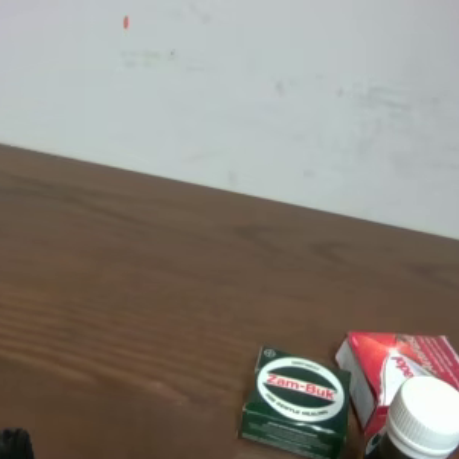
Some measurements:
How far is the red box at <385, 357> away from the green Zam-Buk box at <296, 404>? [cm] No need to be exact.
8

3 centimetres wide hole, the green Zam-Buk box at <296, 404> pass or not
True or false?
False.

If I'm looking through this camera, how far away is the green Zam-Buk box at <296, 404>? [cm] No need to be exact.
30

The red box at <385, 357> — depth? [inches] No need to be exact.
13

